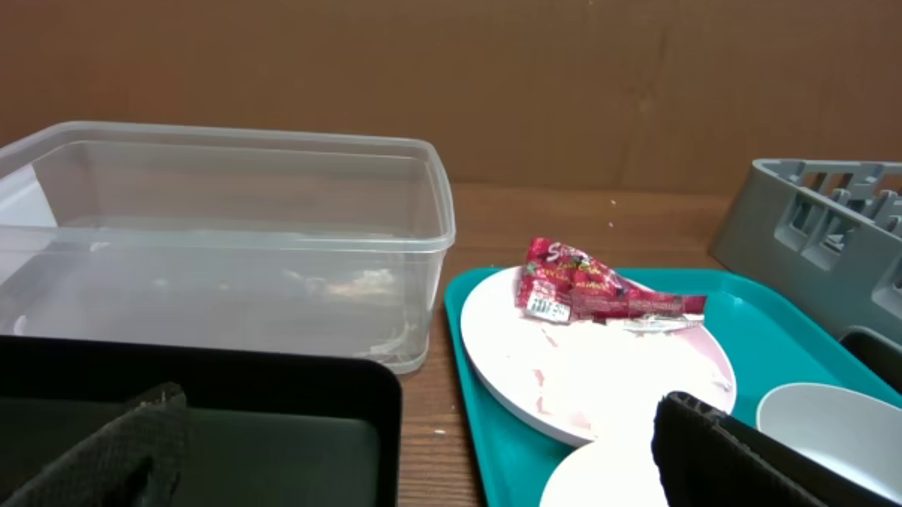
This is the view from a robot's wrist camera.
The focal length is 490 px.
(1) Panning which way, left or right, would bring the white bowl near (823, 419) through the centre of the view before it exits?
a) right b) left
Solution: a
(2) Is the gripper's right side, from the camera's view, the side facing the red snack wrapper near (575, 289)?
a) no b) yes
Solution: b
